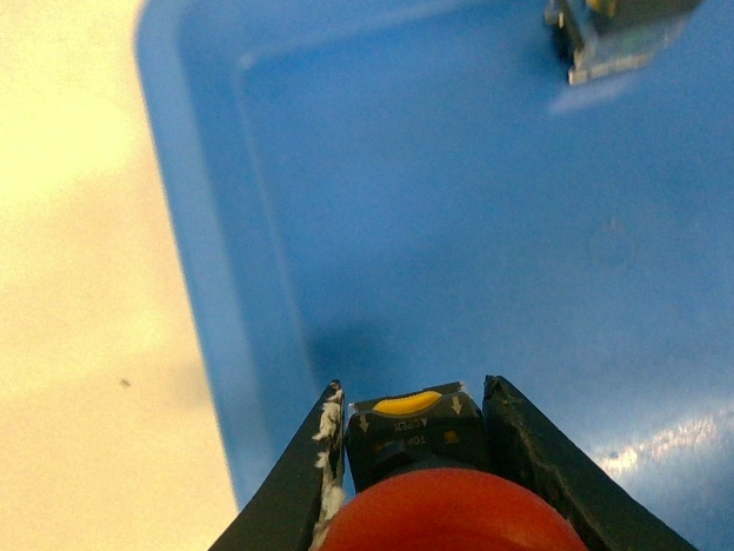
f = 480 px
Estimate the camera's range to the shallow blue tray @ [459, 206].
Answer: Roughly 6.6 inches.
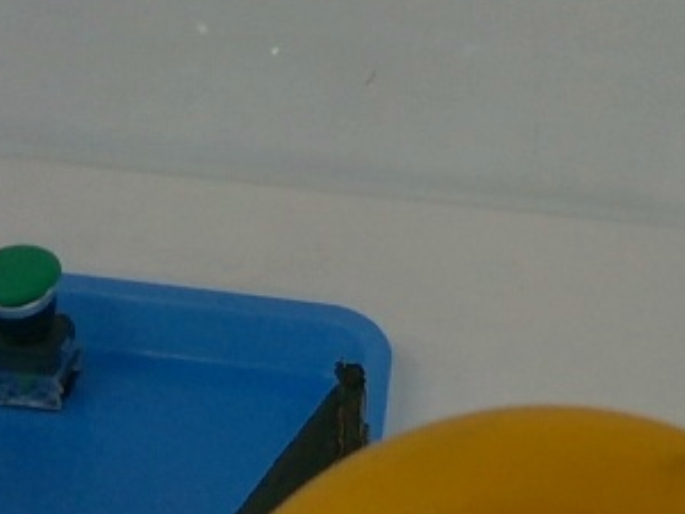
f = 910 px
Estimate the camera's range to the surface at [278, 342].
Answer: Roughly 18.9 inches.
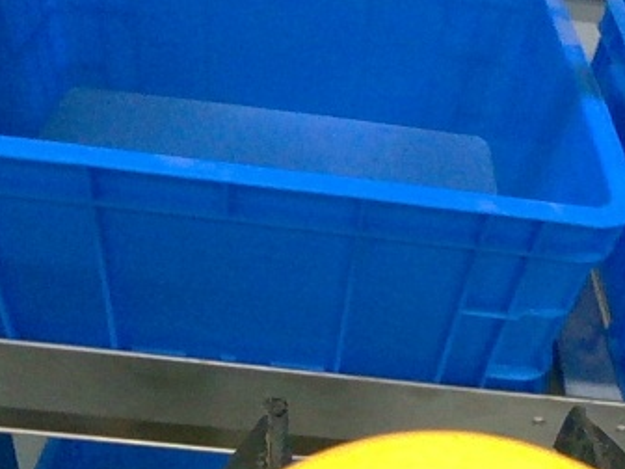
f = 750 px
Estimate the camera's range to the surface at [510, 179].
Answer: Roughly 23.4 inches.
